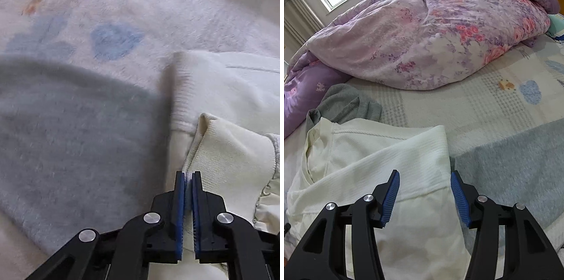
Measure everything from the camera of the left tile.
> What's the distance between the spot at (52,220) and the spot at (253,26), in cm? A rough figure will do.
Approximately 31 cm
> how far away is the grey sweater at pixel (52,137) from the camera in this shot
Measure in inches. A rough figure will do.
Approximately 7 in
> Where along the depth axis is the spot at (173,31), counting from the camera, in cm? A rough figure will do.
Approximately 20 cm
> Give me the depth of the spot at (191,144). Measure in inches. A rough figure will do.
Approximately 6 in
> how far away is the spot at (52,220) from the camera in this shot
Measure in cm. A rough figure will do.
Approximately 16 cm
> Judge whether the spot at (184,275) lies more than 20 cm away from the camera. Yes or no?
No
